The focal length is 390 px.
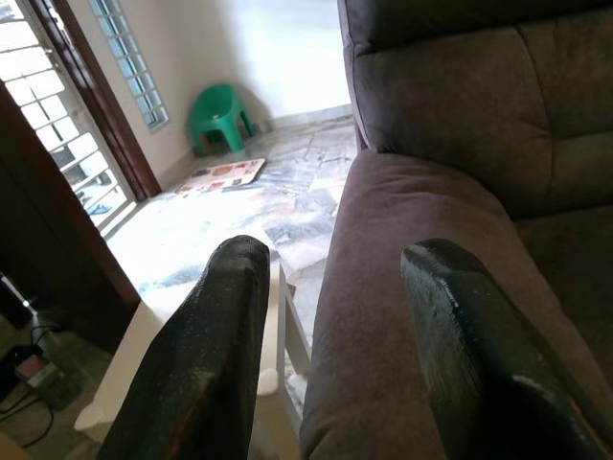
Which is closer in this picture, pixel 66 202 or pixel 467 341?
pixel 467 341

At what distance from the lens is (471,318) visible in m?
0.064

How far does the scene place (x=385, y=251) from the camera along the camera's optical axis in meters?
0.464

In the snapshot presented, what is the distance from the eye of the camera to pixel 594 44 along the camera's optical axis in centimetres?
60.4

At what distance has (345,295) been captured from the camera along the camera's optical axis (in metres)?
0.419

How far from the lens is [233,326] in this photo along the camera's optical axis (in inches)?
2.50

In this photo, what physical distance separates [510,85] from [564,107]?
9.2 centimetres

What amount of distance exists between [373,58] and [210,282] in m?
0.706

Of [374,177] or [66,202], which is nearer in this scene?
[374,177]

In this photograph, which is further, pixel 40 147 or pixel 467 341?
pixel 40 147

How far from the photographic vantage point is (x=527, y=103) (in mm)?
631

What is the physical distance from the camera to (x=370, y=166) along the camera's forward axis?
28.02 inches

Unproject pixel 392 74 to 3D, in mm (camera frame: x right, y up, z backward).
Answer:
(145, 268, -675)

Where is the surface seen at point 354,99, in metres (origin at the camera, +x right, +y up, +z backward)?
(0.087, 0.246, -0.741)

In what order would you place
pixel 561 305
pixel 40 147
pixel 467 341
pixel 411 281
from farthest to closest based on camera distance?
pixel 40 147 > pixel 561 305 > pixel 411 281 > pixel 467 341

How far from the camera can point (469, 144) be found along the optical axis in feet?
2.158

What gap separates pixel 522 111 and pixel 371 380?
0.539m

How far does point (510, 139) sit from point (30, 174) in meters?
0.910

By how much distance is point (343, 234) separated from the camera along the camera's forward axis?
54.9 cm

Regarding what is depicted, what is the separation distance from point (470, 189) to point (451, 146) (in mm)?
87

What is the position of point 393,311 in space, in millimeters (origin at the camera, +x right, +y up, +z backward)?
(80, -79, -368)

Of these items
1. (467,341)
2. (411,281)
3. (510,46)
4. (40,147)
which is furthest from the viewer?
(40,147)

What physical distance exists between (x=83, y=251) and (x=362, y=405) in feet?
2.509
